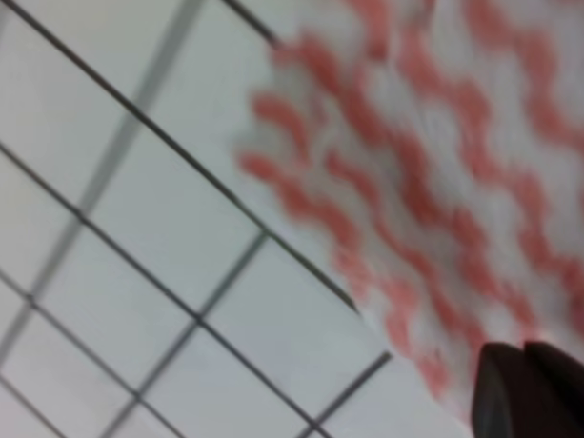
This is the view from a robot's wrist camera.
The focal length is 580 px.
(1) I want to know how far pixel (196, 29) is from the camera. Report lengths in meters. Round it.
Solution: 0.16 m
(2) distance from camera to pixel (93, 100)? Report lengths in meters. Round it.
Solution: 0.18 m
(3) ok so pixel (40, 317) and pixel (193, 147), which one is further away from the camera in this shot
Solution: pixel (40, 317)
